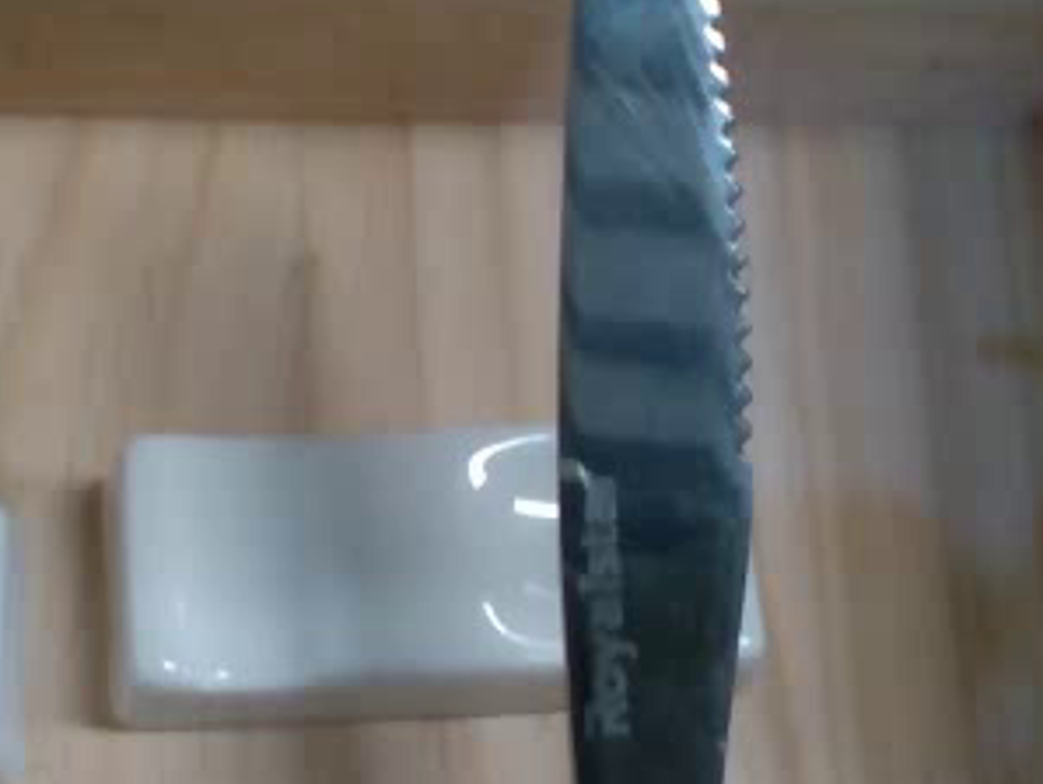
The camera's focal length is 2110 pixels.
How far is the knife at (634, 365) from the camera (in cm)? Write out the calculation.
Physical size ≈ 1.4 cm
Edges: (561, 365), (743, 365)
Size in the image = 743 − 561 = 182 px
Distance from the camera = focal length × physical size / size in the image = 2110 × 1.4 / 182 = 16.2 cm
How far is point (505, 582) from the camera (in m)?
0.246
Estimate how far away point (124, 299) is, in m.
0.270
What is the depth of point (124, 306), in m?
0.269
